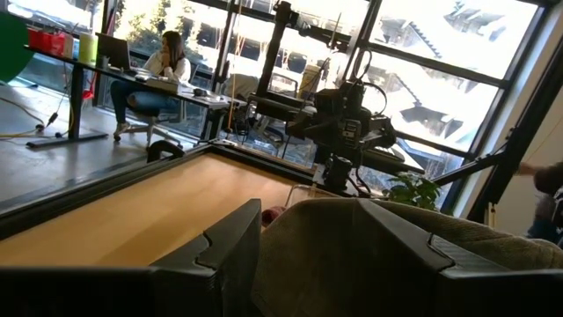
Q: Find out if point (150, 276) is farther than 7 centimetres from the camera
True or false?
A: false
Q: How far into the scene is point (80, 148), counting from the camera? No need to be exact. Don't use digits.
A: two hundred fifty-two centimetres
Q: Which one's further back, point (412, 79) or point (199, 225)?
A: point (412, 79)
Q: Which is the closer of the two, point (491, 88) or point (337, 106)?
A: point (337, 106)
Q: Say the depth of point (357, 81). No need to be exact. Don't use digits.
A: sixty-three centimetres
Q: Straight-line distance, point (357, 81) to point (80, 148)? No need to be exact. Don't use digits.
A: two hundred seventy-four centimetres
